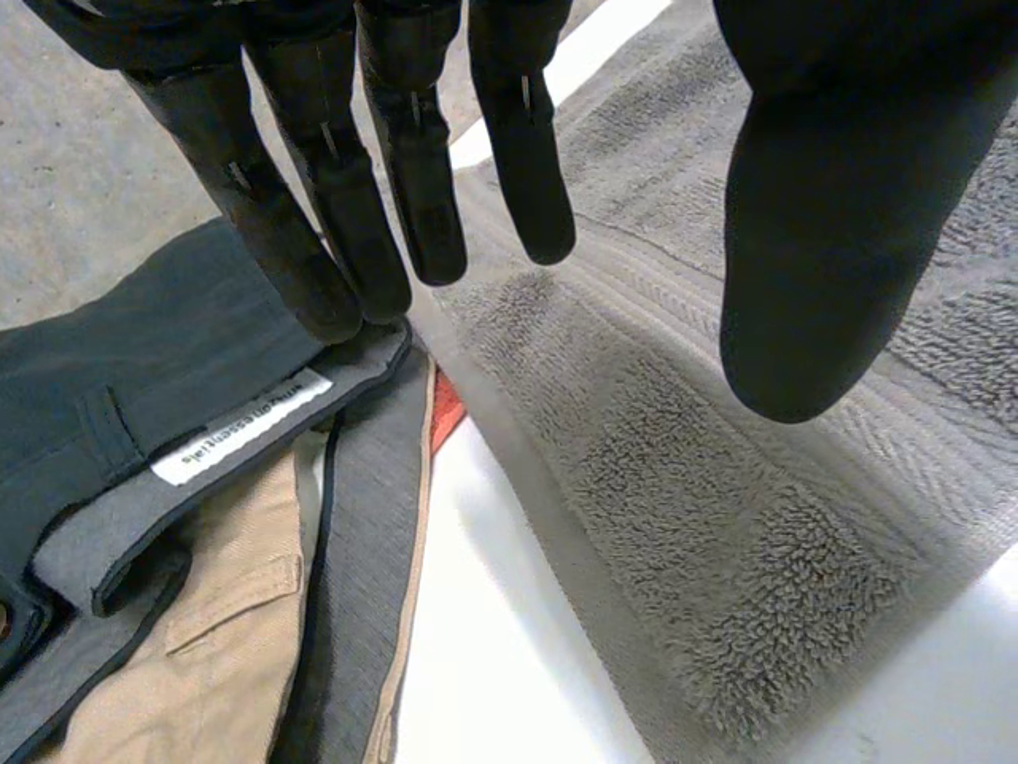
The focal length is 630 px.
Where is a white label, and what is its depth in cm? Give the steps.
Position in the image: (252, 420)
Opposite edges: (161, 477), (319, 375)
Size in pixels = √((319 − 161)² + (477 − 375)²) = 188 px
Physical size ≈ 7.1 cm
Distance = focal length × physical size / size in pixels = 630 × 7.1 / 188 = 23.8 cm
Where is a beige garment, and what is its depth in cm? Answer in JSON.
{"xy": [199, 696], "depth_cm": 19.5}
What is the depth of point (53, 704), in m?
0.211
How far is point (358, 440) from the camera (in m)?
0.270
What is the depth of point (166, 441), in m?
0.226
